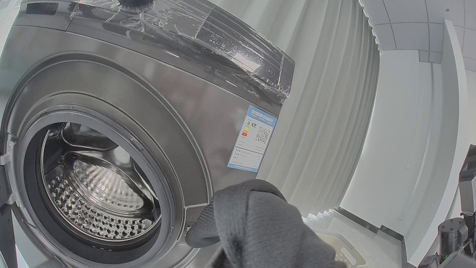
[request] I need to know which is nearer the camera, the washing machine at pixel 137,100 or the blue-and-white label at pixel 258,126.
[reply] Should be the washing machine.
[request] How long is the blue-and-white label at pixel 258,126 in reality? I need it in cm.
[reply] 11.0 cm end to end.
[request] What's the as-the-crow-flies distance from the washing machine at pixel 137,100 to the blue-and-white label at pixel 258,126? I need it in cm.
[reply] It's about 18.9 cm.
